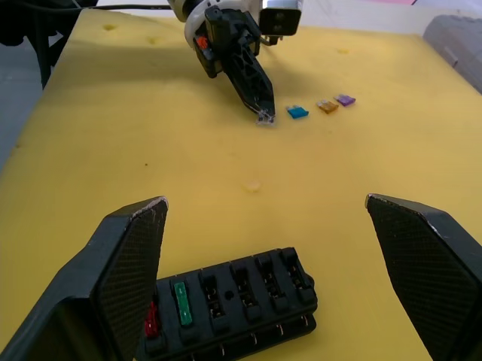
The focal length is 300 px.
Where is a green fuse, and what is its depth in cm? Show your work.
Location: (181, 313)
Edge pixels: (178, 283), (187, 325)
Span in pixels = √((187 - 178)² + (325 - 283)²) = 43 px
Actual span ≈ 2.1 cm
Distance from the camera = focal length × actual span / span in pixels = 300 × 2.1 / 43 = 14.7 cm
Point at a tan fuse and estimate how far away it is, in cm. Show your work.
Location: (327, 106)
Edge pixels: (318, 102), (334, 110)
Span in pixels = √((334 - 318)² + (110 - 102)²) = 18 px
Actual span ≈ 1.9 cm
Distance from the camera = focal length × actual span / span in pixels = 300 × 1.9 / 18 = 31.7 cm
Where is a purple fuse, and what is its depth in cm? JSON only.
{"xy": [344, 100], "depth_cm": 32.4}
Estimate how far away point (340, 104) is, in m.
0.32
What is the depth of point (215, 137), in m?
0.26
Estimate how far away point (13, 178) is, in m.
0.21
